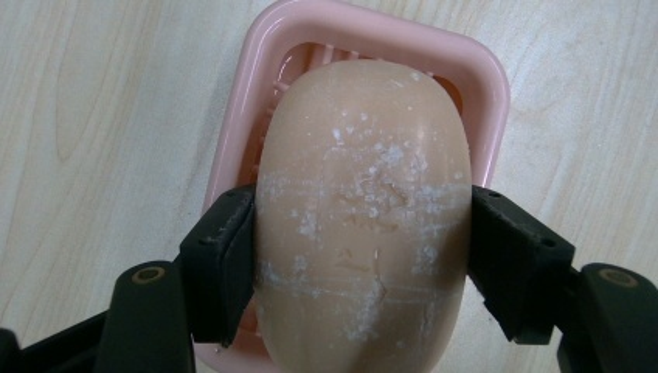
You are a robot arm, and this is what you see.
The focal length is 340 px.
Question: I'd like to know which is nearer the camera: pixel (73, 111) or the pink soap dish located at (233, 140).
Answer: the pink soap dish located at (233, 140)

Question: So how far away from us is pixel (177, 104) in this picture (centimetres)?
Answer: 13.1 centimetres

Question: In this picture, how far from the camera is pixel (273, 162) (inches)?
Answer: 3.1 inches

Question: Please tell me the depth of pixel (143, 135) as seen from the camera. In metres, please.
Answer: 0.132 metres

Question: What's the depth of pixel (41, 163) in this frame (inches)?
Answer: 5.2 inches

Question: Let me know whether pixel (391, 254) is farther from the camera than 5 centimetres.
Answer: yes

